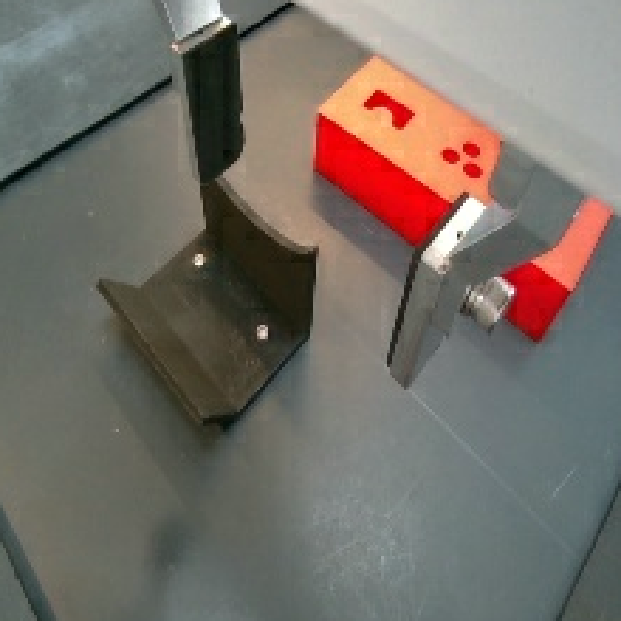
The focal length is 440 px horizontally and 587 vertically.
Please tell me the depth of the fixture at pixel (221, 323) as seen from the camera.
33.7 cm.
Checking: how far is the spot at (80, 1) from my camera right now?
43.3 cm.
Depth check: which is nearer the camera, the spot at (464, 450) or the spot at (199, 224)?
The spot at (464, 450).
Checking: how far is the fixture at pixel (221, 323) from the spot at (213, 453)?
7.7 cm.
